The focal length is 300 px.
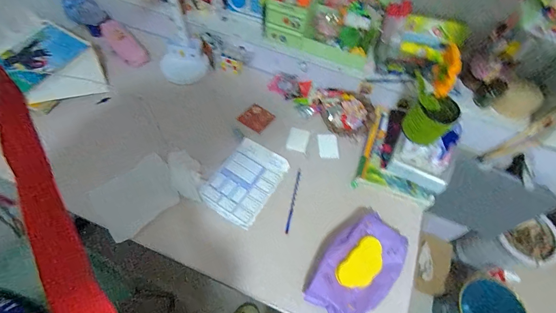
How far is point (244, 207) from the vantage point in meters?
0.703

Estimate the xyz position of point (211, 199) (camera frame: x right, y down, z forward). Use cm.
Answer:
(-15.4, 9.9, 69.6)

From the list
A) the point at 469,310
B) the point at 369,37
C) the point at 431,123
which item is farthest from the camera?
the point at 469,310

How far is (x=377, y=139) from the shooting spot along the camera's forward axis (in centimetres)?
80.0

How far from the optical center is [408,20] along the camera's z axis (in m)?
0.721

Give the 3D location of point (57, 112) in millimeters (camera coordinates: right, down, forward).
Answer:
(-590, -118, 802)

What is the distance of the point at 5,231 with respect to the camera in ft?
1.154

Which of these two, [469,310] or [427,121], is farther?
[469,310]

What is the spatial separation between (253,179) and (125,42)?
0.595 m

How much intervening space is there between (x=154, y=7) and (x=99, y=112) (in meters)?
0.367

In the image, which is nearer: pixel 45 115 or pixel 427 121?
pixel 427 121

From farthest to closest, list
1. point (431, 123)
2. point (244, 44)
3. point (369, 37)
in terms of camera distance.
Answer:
1. point (244, 44)
2. point (369, 37)
3. point (431, 123)

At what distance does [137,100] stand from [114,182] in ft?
0.971

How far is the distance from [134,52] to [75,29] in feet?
0.639

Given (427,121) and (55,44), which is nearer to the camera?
(427,121)

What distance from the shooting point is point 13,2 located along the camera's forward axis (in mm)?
870

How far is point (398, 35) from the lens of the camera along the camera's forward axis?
2.429ft

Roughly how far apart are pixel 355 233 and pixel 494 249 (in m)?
0.921

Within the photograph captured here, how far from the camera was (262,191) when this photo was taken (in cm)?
72.3

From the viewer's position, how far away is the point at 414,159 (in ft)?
2.290

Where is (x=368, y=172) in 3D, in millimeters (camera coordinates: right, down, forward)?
(228, 41, 750)

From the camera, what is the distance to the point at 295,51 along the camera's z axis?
82.8 cm

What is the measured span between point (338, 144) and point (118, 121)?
63.6 cm
